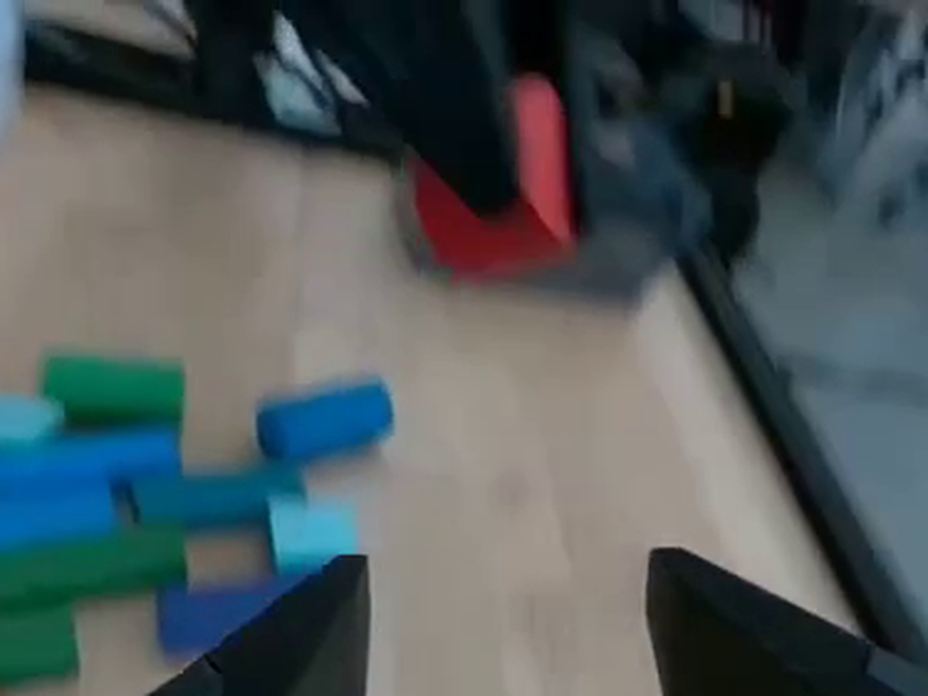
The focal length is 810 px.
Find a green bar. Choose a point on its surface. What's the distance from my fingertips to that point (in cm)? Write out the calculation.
Where the fingertips would meet: at (504, 589), depth ~ 10.9 cm
Green bar: at (110, 392), depth ~ 35.0 cm
Forward = object depth - fingertip depth = 35.0 - 10.9 = 24.1 cm
Right of the fingertips ~ -14.9 cm
Down from the fingertips ~ -4.5 cm
Total distance = sqrt(forward**2 + right**2 + down**2) = sqrt(24.1**2 + (-14.9)**2 + (-4.5)**2) = 28.7 cm
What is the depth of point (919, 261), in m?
3.170
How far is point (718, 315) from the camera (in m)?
0.586
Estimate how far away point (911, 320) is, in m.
2.791
